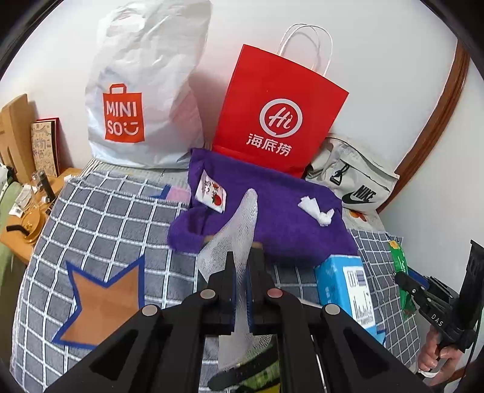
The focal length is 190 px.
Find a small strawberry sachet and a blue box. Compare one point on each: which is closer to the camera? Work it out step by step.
Small strawberry sachet: pixel (211, 196), depth ≈ 31.9 cm
Blue box: pixel (347, 290), depth ≈ 23.6 cm
Compare the depths: 23.6 < 31.9
Closer to the camera: blue box
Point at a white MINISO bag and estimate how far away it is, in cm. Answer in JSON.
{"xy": [142, 100], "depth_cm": 20.6}
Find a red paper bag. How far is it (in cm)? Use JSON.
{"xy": [275, 118], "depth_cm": 32.5}
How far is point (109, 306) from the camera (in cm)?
17.2
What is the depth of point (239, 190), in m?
0.382
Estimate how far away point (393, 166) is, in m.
0.548
